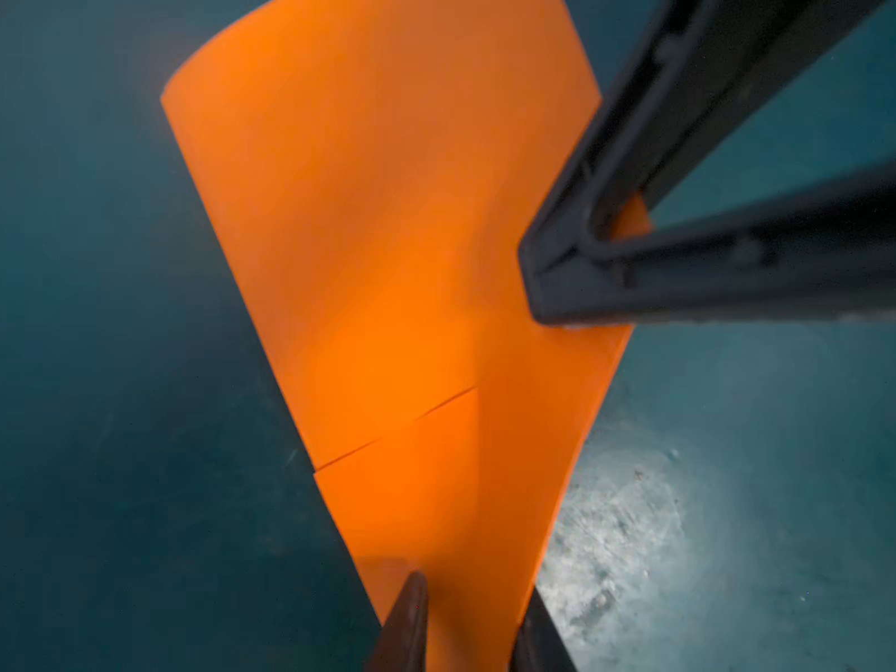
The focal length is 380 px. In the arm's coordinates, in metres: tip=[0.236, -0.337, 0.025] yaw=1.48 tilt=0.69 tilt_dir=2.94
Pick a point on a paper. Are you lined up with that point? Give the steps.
Paper: pixel (400, 262)
Going straight down, the gripper lands at: (461, 569)
Error right in the picture ≈ -0.018 m
Error up in the picture ≈ 0.081 m
Picture right, in the arm's axes = (cos(yaw), sin(yaw)) = (cos(1.48), sin(1.48)) = (0.091, 0.996)
Picture up, in the arm's axes = (-sin(yaw), cos(yaw)) = (-0.996, 0.091)
Move = error right × picture right + error up × picture up = -0.018 × (0.091, 0.996) + 0.081 × (-0.996, 0.091) = (-0.082, -0.011) m
Target = tip + move = (0.236, -0.337) + (-0.082, -0.011) = (0.154, -0.348) m
Length of the move = √((-0.082)² + (-0.011)²) = 0.083 m
Lined up (within 0.02 m)? 0.083 ≥ 0.02, so no
